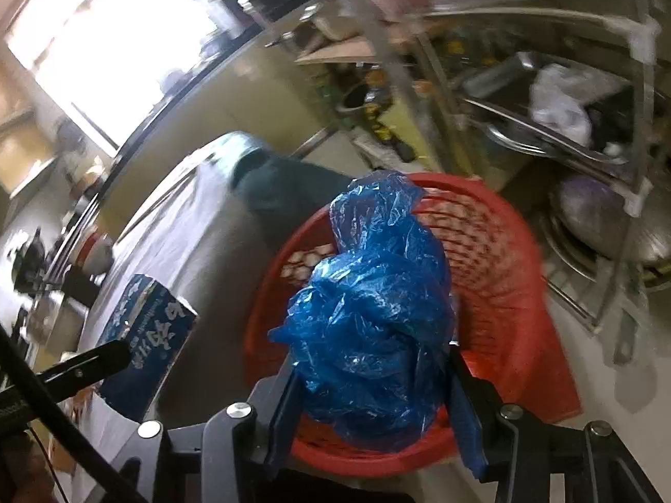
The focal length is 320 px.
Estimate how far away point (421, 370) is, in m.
0.095
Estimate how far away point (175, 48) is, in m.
1.414
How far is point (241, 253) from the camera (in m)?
0.275
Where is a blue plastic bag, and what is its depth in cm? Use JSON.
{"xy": [367, 332], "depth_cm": 9.5}
